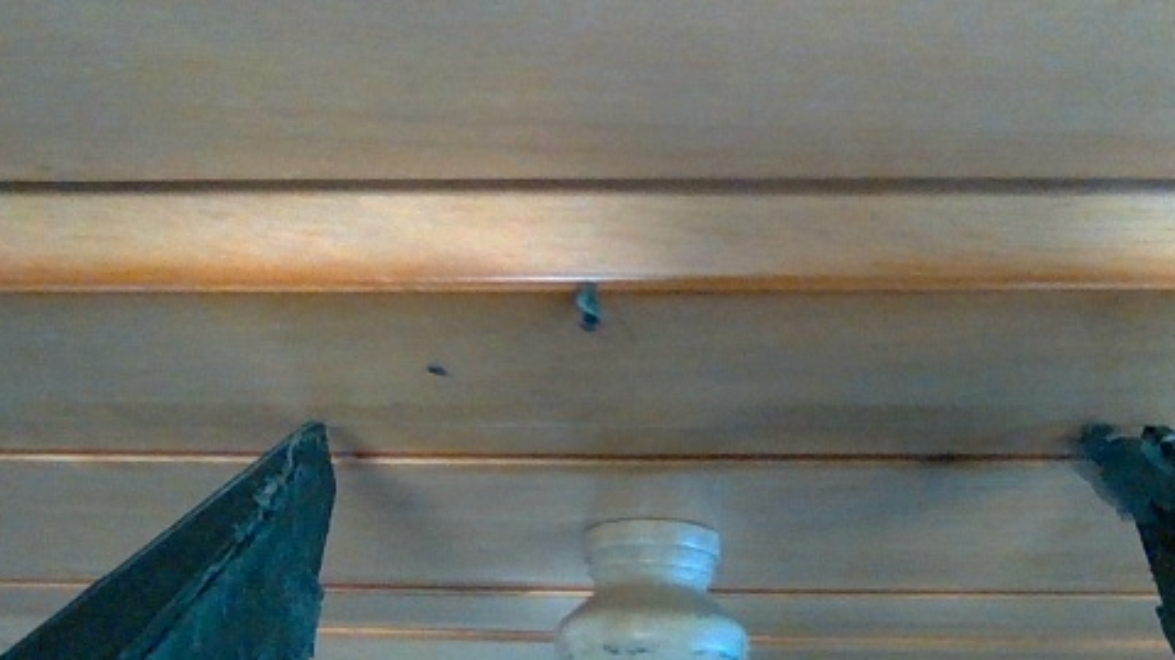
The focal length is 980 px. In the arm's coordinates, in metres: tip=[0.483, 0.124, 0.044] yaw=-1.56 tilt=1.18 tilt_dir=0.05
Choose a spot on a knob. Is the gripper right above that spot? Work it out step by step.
Knob: at (653, 631)
Spot straight below the gripper: (711, 446)
Gap right in the image ≈ -0.007 m
Gap up in the image ≈ -0.012 m
Image right, in the arm's axes = (cos(yaw), sin(yaw)) = (cos(-1.56), sin(-1.56)) = (0.011, -1.000)
Image up, in the arm's axes = (-sin(yaw), cos(yaw)) = (1.000, 0.011)
Move = gap right * image right + gap up * image up = -0.007 * (0.011, -1.000) + (-0.012) * (1.000, 0.011) = (-0.012, 0.007) m
Target = tip + move = (0.483, 0.124) + (-0.012, 0.007) = (0.471, 0.131) m
Distance to move = sqrt((-0.012)^2 + 0.007^2) = 0.014 m
Lined up (within 0.02 m)? 0.014 < 0.02, so yes
